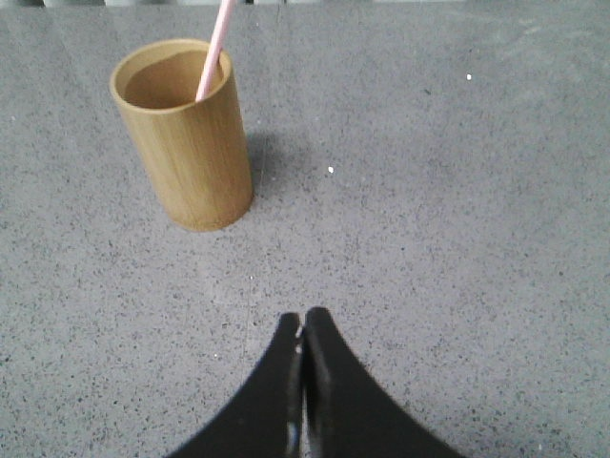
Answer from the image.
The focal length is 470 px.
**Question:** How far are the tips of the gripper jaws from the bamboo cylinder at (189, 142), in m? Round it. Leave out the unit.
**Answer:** 0.23

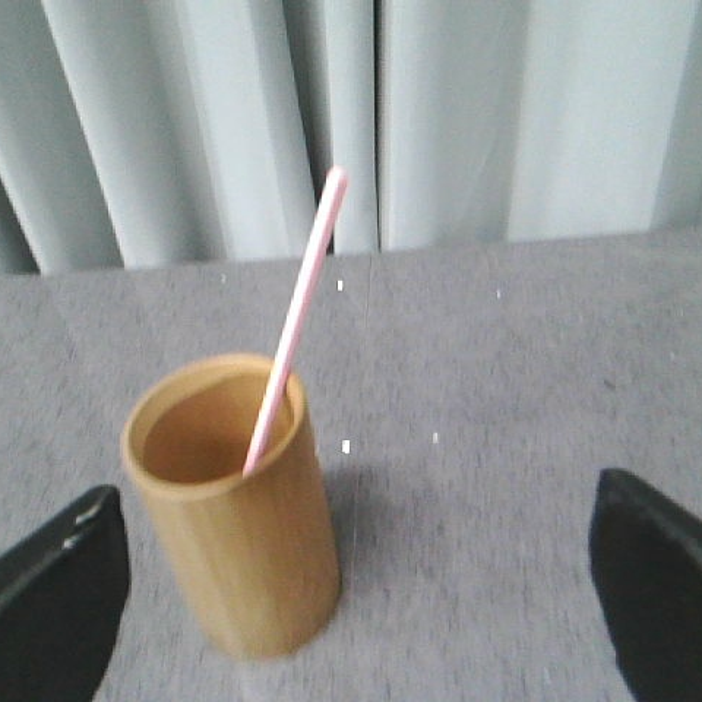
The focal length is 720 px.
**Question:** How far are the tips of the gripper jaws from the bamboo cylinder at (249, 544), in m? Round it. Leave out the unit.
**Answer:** 0.20

